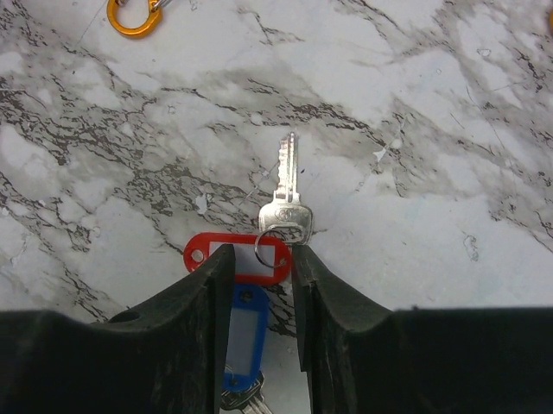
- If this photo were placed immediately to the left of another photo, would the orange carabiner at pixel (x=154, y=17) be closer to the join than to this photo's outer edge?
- no
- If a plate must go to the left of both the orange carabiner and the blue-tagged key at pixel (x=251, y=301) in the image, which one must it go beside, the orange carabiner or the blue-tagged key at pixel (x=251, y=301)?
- the orange carabiner
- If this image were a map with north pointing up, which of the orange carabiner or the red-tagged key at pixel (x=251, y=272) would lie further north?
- the orange carabiner
